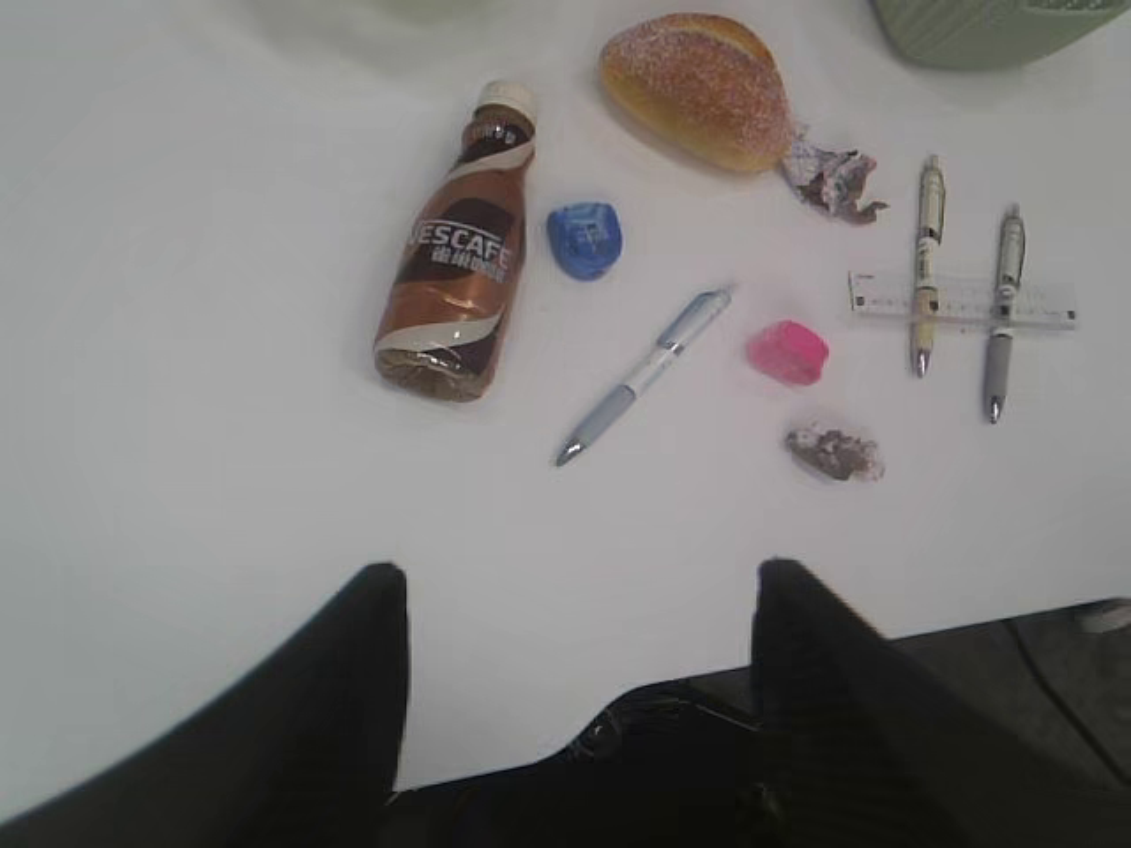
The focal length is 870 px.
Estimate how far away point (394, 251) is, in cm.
45.0
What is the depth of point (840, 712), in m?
0.089
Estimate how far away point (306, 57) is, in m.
0.464
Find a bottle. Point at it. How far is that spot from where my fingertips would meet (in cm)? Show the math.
Where the fingertips would meet: at (583, 623), depth ≈ 12.0 cm
Bottle: at (455, 269), depth ≈ 39.4 cm
Forward = object depth - fingertip depth = 39.4 - 12.0 = 27.4 cm
Right of the fingertips ≈ -5.3 cm
Down from the fingertips ≈ -8.8 cm
Distance = √(forward² + right² + down²) = √(27.4² + (-5.3)² + (-8.8)²) = 29.3 cm
